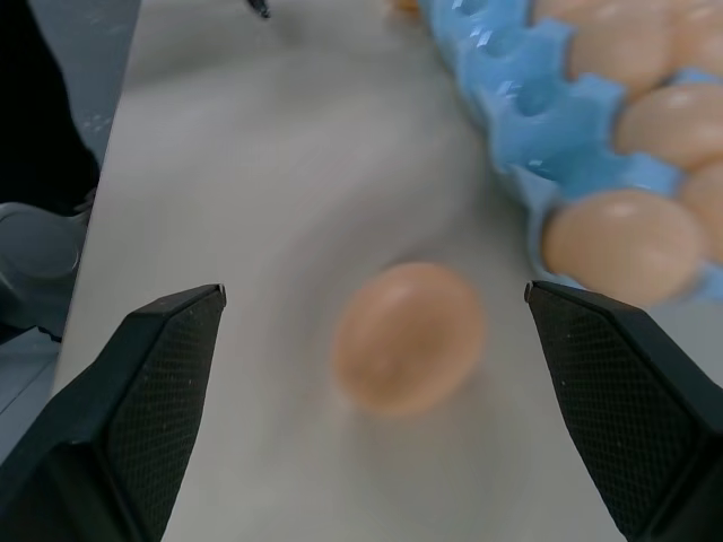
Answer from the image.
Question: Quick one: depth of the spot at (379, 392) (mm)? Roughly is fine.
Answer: 148 mm.

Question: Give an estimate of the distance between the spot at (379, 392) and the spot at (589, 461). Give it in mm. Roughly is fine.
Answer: 79 mm.

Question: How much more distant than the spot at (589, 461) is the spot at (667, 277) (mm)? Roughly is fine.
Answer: 64 mm.

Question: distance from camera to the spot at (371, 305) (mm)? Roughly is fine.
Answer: 166 mm.

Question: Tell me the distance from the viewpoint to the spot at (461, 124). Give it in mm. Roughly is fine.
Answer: 248 mm.

